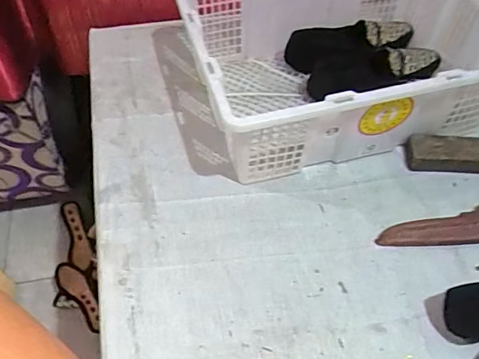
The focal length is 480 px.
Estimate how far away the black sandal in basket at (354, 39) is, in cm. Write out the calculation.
Endpoints: (284, 58), (409, 23)
Physical span ≈ 23.8 cm
Span in pixels = √((409 − 284)² + (58 − 23)²) = 130 px
Distance from the camera = focal length × physical span ÷ span in pixels = 480 × 23.8 ÷ 130 = 87.9 cm
